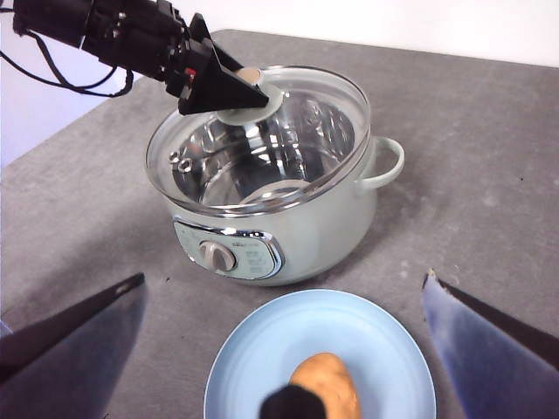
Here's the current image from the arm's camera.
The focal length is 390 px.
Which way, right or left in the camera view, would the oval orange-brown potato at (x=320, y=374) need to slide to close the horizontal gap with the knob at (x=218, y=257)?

left

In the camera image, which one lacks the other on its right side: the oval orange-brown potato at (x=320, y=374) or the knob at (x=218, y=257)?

the oval orange-brown potato

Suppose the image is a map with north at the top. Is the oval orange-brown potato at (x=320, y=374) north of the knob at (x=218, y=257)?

no

